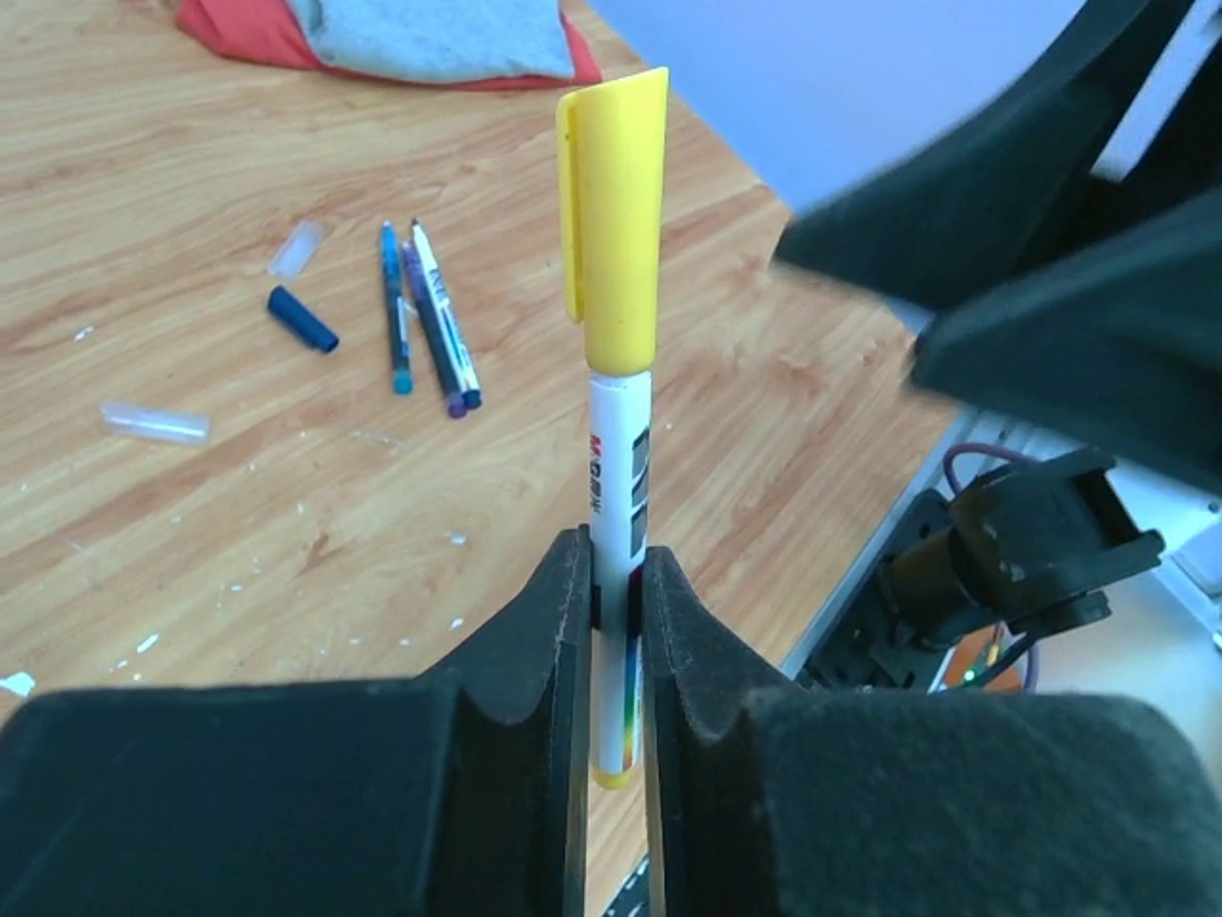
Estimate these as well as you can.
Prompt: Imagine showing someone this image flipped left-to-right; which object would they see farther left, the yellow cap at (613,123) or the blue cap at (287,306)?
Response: the yellow cap

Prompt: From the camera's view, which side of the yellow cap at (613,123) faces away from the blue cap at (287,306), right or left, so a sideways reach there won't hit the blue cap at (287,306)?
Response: right

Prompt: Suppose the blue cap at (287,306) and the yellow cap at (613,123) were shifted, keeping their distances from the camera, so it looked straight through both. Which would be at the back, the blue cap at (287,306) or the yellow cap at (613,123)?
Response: the blue cap

